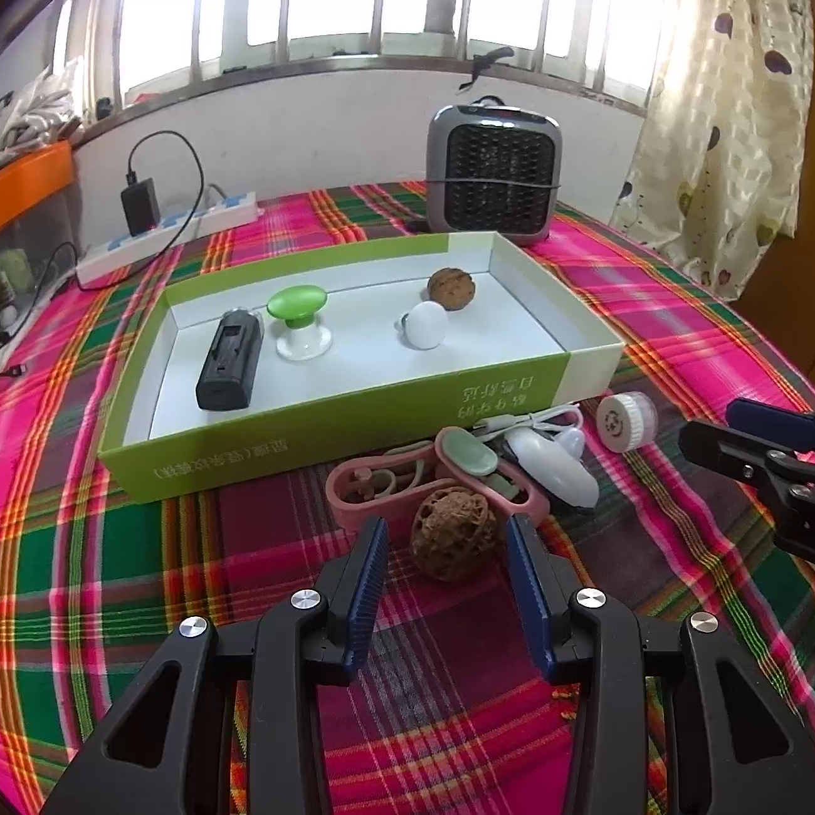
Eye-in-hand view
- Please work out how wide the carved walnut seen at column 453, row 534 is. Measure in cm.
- 3.1 centimetres.
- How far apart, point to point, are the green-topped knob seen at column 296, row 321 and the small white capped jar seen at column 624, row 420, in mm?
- 167 millimetres.
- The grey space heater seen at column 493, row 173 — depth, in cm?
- 26.8 centimetres.
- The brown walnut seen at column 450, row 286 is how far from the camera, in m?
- 0.224 metres.
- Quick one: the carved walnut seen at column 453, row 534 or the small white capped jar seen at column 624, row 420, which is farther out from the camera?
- The small white capped jar.
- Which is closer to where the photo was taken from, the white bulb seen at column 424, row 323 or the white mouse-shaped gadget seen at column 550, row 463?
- The white mouse-shaped gadget.
